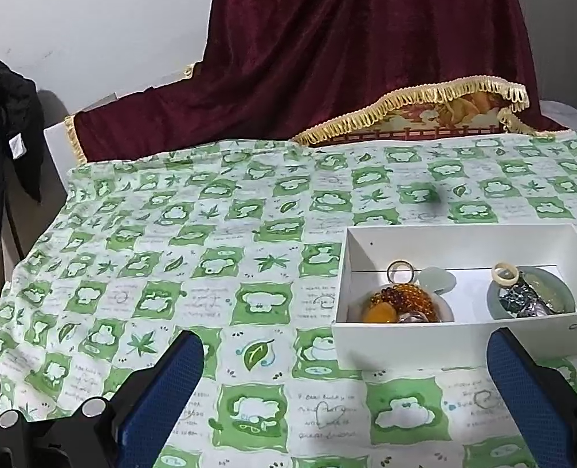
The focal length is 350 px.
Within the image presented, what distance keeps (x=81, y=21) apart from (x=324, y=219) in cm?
86.1

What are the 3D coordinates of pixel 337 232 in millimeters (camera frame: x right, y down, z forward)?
(45, -1, 324)

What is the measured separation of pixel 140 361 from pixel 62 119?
0.918 m

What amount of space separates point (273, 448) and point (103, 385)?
0.138 metres

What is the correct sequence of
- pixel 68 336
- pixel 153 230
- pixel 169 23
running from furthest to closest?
pixel 169 23, pixel 153 230, pixel 68 336

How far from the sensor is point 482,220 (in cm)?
29.7

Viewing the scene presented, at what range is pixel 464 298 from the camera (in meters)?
0.236

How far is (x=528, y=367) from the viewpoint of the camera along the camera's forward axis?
0.069 metres

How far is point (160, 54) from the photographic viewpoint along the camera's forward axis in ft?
2.368

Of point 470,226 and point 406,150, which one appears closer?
point 470,226

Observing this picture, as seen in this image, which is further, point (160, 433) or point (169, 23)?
point (169, 23)

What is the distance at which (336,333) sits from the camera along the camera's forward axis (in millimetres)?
189

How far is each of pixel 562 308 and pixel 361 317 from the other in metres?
0.148

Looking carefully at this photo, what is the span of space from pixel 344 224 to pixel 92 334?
25.6cm

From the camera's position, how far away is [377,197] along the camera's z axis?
36.4 cm

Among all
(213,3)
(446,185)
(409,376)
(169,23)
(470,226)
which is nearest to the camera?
(409,376)

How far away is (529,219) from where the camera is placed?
0.283 m

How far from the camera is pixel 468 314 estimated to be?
0.223m

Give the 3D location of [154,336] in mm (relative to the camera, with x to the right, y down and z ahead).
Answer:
(-107, 79, 254)

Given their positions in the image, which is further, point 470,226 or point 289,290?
point 289,290

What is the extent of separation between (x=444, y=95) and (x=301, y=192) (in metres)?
0.240

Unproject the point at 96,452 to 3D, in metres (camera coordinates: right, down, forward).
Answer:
(-0.041, 0.043, 0.053)

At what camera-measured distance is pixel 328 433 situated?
0.174m
